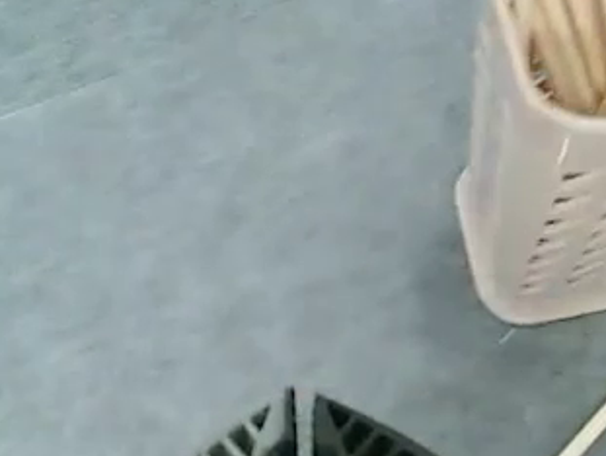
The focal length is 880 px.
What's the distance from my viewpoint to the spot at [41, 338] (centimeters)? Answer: Roughly 36.3 cm from the viewpoint.
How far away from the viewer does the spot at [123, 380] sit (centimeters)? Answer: 35.1 cm.
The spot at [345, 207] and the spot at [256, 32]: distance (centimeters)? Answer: Looks like 9.8 cm.
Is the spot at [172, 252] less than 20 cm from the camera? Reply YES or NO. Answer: NO.
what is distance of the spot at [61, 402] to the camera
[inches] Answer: It's roughly 13.8 in from the lens.
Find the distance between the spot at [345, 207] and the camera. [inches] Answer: Maybe 14.5 in.
